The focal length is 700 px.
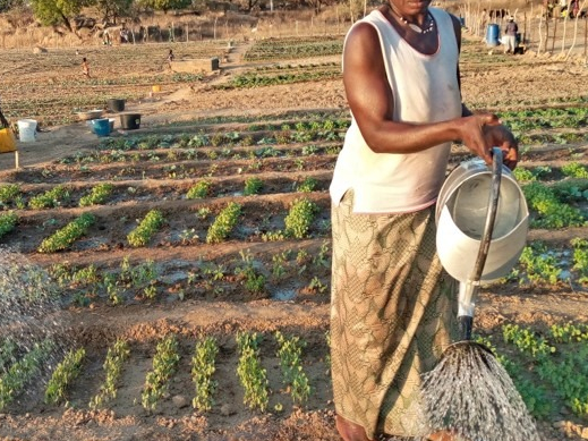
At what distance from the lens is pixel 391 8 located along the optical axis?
7.92 feet

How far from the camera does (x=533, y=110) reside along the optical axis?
1197cm

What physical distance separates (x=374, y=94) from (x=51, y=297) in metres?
3.37

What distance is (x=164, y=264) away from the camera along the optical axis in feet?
18.5

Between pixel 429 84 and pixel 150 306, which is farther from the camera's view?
pixel 150 306

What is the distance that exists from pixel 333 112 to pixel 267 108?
1.66 m

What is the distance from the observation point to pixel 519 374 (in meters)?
3.66

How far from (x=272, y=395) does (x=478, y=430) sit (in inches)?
44.3

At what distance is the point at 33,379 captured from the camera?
3788 millimetres

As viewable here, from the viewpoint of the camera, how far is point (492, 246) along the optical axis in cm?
221

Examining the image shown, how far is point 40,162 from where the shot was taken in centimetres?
980

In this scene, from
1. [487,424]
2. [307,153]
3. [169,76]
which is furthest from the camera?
[169,76]

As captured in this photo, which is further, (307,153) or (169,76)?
(169,76)

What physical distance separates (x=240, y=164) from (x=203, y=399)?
5.69 m

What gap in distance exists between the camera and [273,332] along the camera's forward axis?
4273mm

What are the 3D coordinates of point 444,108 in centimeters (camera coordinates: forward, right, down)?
(246, 51, -38)

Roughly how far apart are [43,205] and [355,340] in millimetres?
5508

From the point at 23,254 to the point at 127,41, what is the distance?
115 feet

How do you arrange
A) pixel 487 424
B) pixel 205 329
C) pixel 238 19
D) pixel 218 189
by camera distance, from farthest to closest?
pixel 238 19, pixel 218 189, pixel 205 329, pixel 487 424

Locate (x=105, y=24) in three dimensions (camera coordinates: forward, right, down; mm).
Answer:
(42693, -11547, -12040)

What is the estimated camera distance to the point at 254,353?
399cm

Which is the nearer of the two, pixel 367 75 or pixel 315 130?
pixel 367 75

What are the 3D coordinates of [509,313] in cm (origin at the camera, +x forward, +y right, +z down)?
(435, 128, 56)
